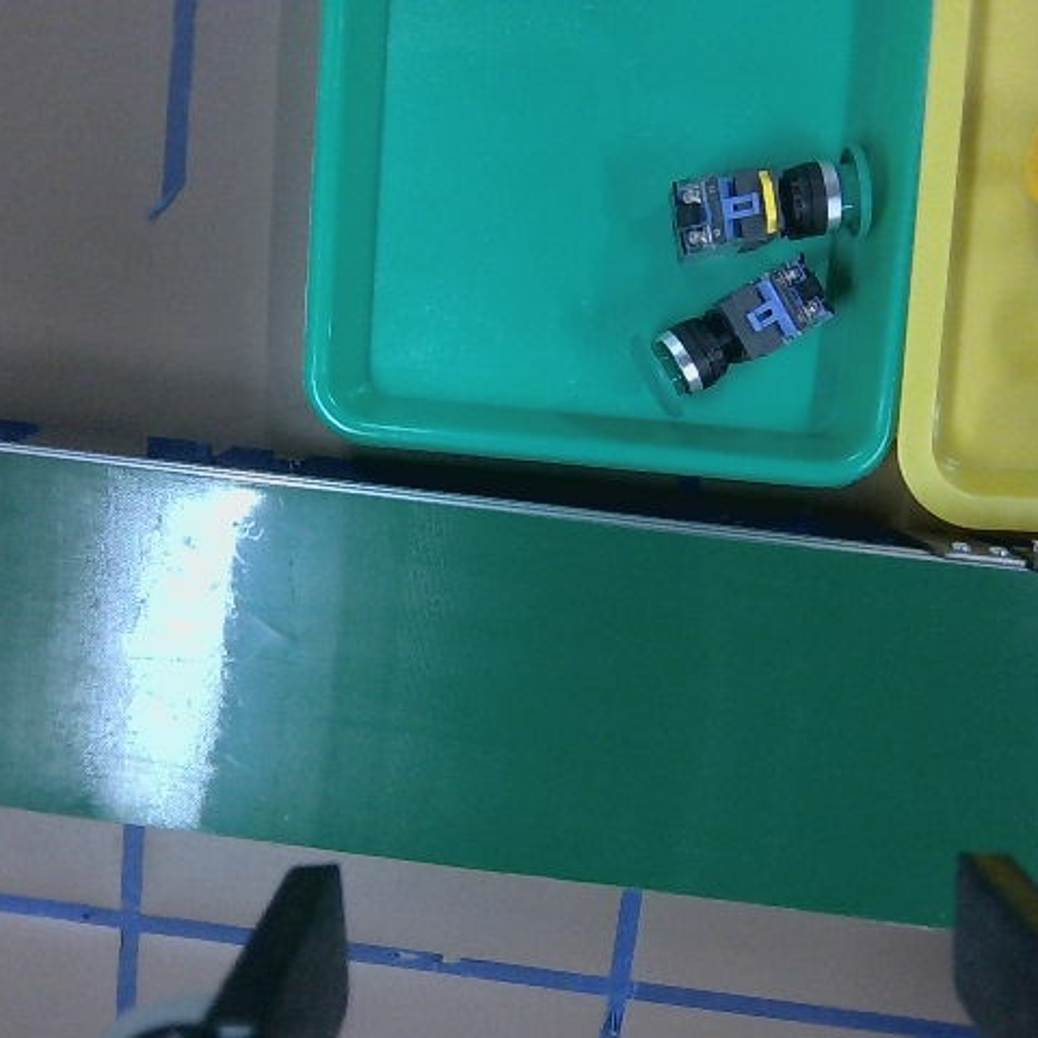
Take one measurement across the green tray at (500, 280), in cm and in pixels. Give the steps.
Physical size ≈ 24.8 cm
Edges: (314, 210), (910, 245)
Apparent size = sqrt((910 - 314)^2 + (245 - 210)^2) = 597 px
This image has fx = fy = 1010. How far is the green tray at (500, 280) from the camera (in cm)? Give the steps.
Depth = focal length * physical size / apparent size = 1010 * 24.8 / 597 = 42.0 cm
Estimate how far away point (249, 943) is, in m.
0.122
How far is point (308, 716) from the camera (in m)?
0.407
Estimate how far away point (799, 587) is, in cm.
38.9
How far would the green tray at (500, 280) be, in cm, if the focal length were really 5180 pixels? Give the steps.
Depth = focal length * physical size / apparent size = 5180 * 24.8 / 597 = 215.2 cm
